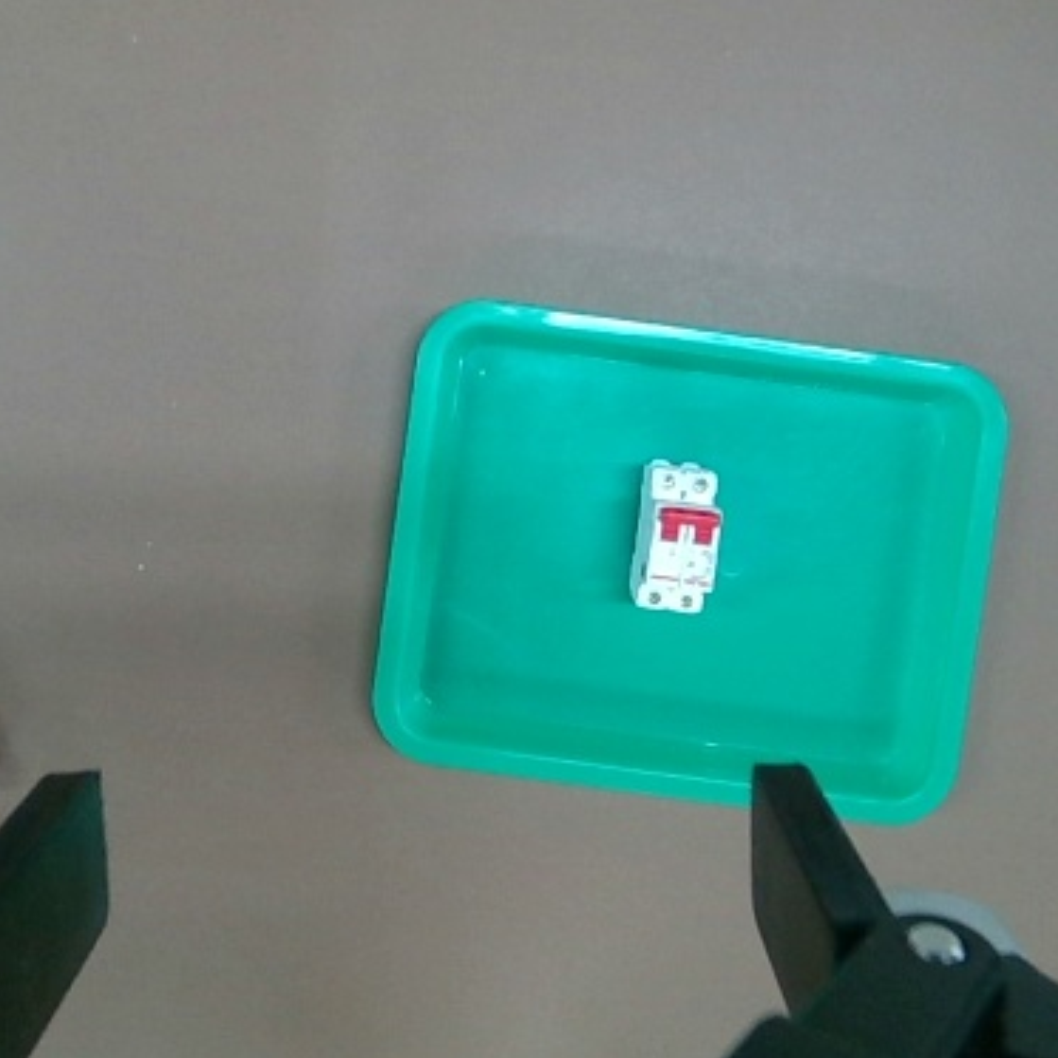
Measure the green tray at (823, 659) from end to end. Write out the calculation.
Real size ≈ 33.3 cm
Edges: (395, 523), (979, 603)
Apparent size = sqrt((979 - 395)^2 + (603 - 523)^2) = 589 px
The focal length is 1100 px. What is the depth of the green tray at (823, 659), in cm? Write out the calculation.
Distance = focal length * real size / apparent size = 1100 * 33.3 / 589 = 62.2 cm
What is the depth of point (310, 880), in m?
0.648
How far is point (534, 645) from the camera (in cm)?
64.2
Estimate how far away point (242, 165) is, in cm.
63.7
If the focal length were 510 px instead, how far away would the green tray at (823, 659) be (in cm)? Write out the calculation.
Distance = focal length * real size / apparent size = 510 * 33.3 / 589 = 28.8 cm
